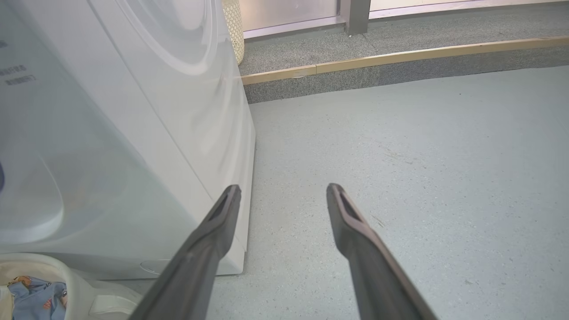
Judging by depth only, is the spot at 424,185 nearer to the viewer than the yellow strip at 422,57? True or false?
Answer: true
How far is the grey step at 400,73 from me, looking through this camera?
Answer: 851 millimetres
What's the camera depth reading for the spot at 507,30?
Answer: 835 millimetres
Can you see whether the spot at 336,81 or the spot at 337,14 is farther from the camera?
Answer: the spot at 337,14
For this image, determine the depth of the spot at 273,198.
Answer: 579 millimetres
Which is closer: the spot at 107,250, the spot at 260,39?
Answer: the spot at 107,250
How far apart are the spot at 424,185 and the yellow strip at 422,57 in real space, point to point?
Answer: 541 millimetres
